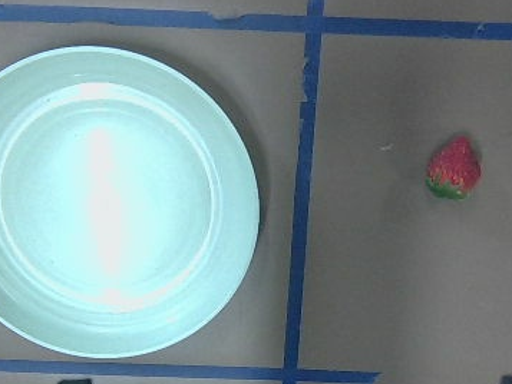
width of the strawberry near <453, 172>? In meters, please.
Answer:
Approximately 0.034m
